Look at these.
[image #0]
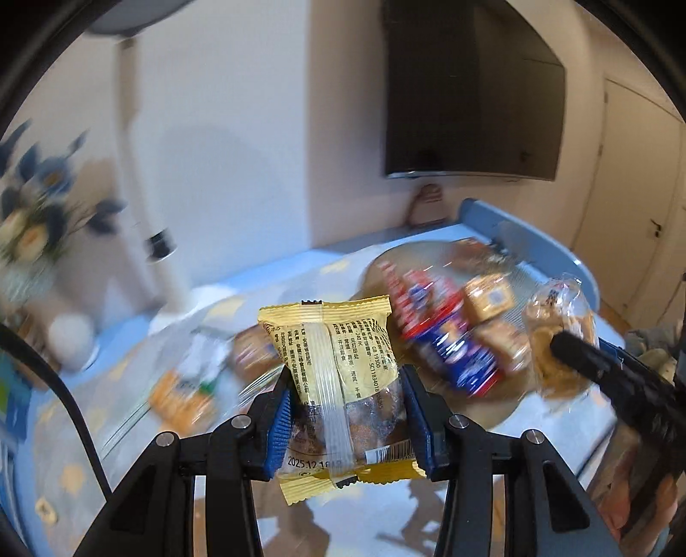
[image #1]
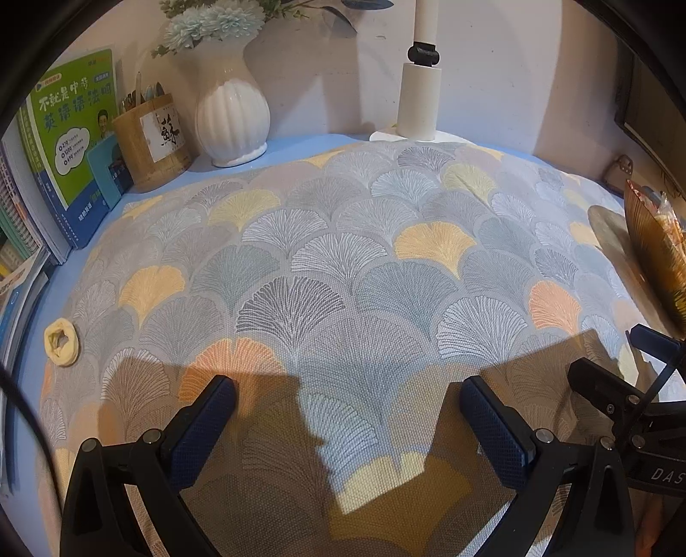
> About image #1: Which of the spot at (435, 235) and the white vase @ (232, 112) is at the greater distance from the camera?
the white vase @ (232, 112)
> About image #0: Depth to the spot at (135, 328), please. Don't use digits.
fourteen inches
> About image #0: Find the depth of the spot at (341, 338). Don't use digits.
four inches
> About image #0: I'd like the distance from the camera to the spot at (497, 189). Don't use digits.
twenty-seven inches
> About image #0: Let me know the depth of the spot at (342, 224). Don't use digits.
twenty inches
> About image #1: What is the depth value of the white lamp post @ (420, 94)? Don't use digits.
nine inches
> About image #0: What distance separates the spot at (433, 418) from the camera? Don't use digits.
three inches
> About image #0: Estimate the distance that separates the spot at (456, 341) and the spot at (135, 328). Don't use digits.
nineteen inches
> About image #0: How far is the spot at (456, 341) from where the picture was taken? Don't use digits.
ten inches
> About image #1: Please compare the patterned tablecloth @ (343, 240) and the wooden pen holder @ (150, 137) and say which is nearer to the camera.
the patterned tablecloth
